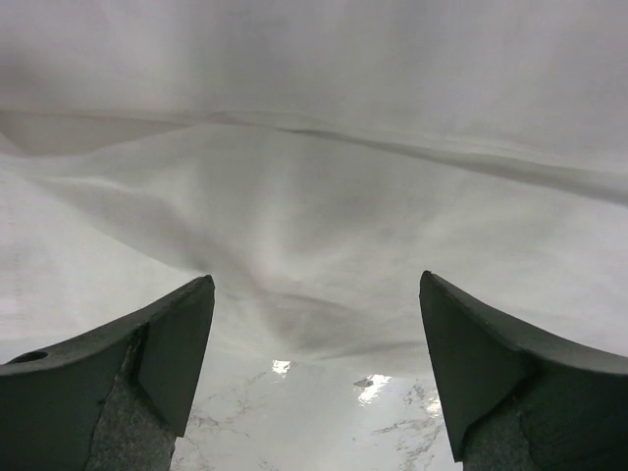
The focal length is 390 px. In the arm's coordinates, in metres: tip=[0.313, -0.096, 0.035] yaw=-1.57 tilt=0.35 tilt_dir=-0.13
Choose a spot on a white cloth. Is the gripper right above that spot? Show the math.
White cloth: pixel (458, 151)
Where the gripper would land: (313, 252)
Gap right in the image ≈ 0.056 m
Gap up in the image ≈ 0.046 m
Image right, in the arm's axes = (cos(yaw), sin(yaw)) = (cos(-1.57), sin(-1.57)) = (0.001, -1.000)
Image up, in the arm's axes = (-sin(yaw), cos(yaw)) = (1.000, 0.001)
Move = gap right × image right + gap up × image up = 0.056 × (0.001, -1.000) + 0.046 × (1.000, 0.001) = (0.046, -0.056) m
New position = tip + move = (0.313, -0.096) + (0.046, -0.056) = (0.359, -0.152) m
Distance to move = √(0.046² + (-0.056)²) = 0.072 m
Lined up (within 0.02 m)? 0.072 ≥ 0.02, so no
